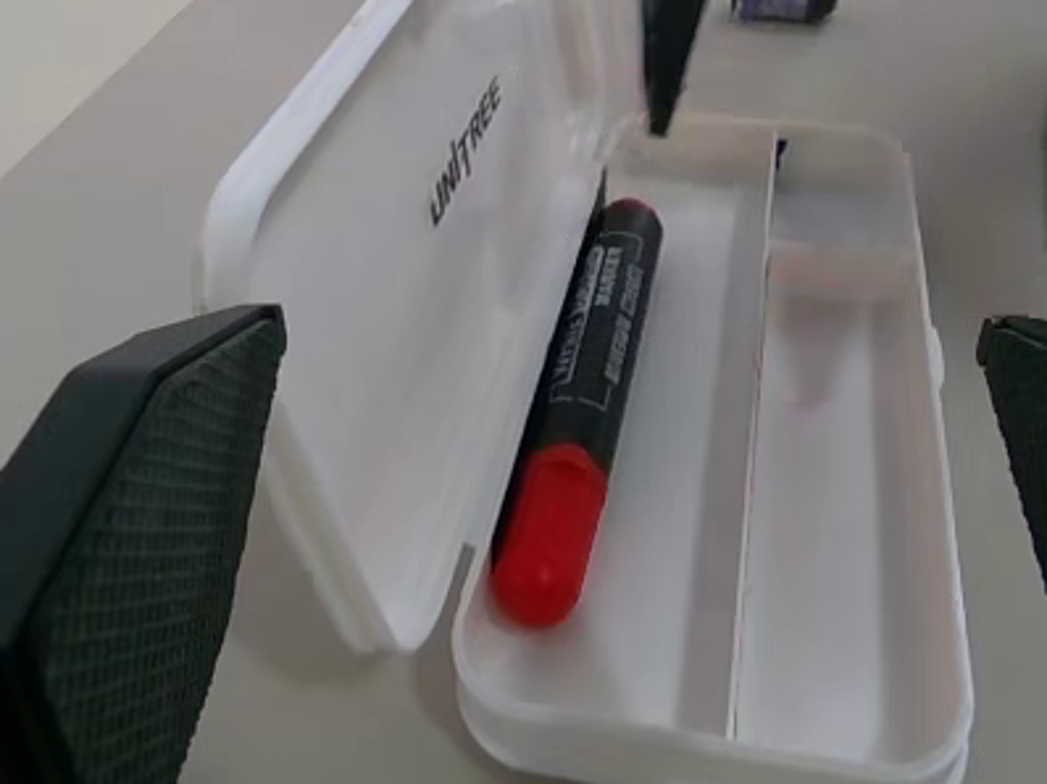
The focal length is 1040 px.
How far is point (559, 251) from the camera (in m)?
0.26
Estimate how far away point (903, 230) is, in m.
0.28
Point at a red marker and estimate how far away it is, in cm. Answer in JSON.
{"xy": [545, 545], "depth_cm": 18.6}
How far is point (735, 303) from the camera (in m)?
0.26
